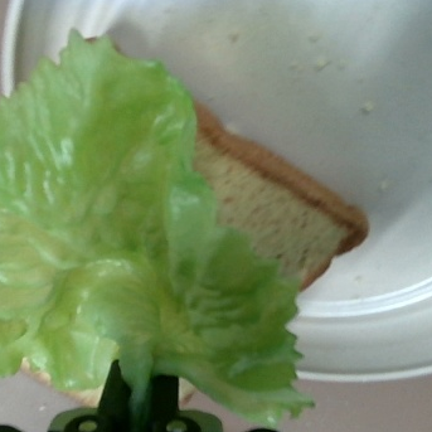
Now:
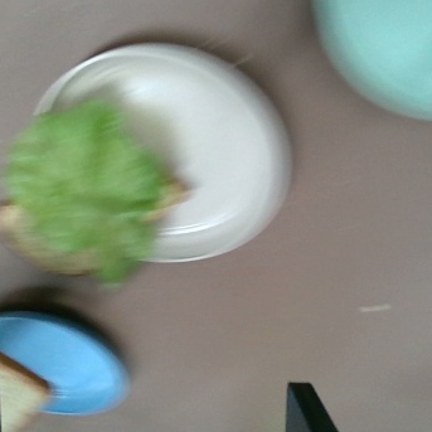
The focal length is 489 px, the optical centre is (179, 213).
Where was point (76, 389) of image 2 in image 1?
out of view
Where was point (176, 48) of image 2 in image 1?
out of view
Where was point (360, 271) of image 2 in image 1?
out of view
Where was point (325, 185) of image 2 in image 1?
out of view
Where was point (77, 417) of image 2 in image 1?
out of view
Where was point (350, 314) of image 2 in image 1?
out of view
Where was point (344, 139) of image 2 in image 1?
out of view
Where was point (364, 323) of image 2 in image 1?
out of view
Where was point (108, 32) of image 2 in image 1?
out of view
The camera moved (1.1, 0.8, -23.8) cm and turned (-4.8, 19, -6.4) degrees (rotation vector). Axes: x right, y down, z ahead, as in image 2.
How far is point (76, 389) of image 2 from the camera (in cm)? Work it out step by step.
Same point in image 1: out of view, so can't triangulate
Estimated depth: about 63.6 cm
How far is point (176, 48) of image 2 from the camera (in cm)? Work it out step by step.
Same point in image 1: out of view, so can't triangulate
Estimated depth: about 35.1 cm
